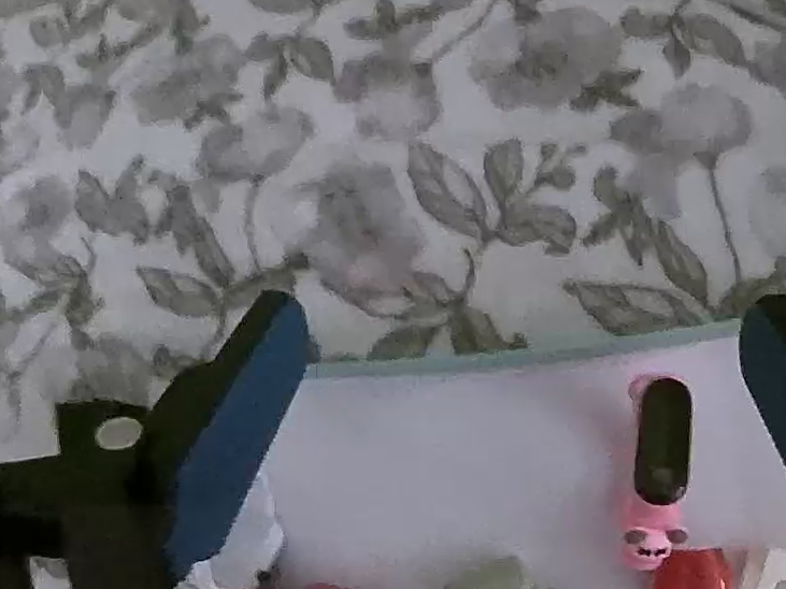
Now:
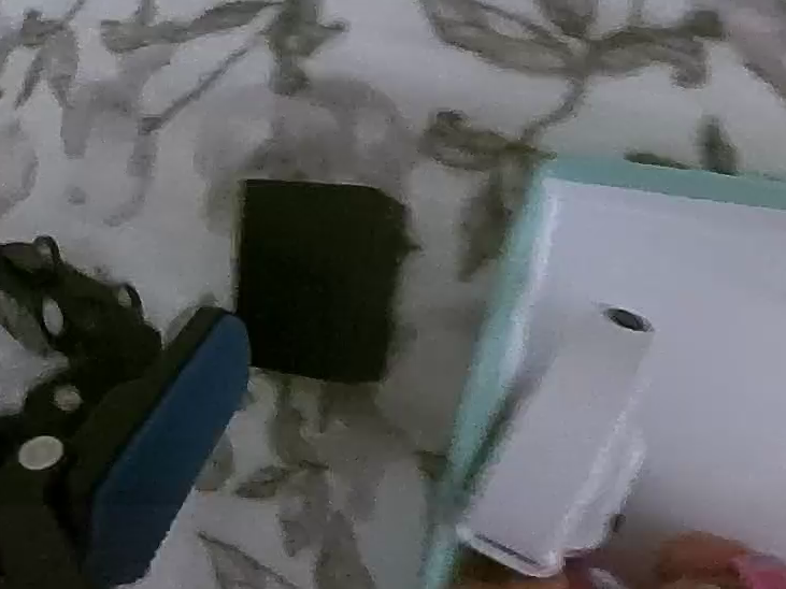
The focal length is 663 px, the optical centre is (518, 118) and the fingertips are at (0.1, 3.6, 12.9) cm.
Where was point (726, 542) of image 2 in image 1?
[333, 586]
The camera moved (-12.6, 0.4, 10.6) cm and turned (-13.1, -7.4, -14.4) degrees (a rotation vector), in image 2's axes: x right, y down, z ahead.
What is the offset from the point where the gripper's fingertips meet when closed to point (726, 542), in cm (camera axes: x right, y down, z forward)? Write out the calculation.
In image 1: (333, 586)
Lens distortion: too large to triangulate
Estimated depth ~ 12.8 cm
Right of the camera ~ 4.9 cm
Down from the camera ~ 10.0 cm
Offset = (right, down, depth) - fingertips = (4.9, 10.0, 12.8) - (0.1, 3.6, 12.9) = (4.8, 6.4, -0.1) cm
Is that point where the fingertips would close? no
